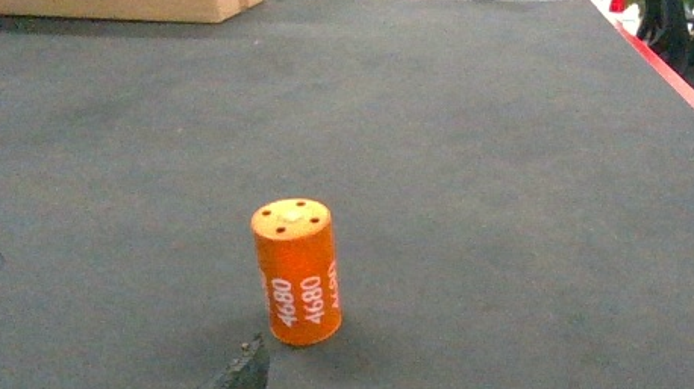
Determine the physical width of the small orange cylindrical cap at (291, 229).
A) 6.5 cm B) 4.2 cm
B
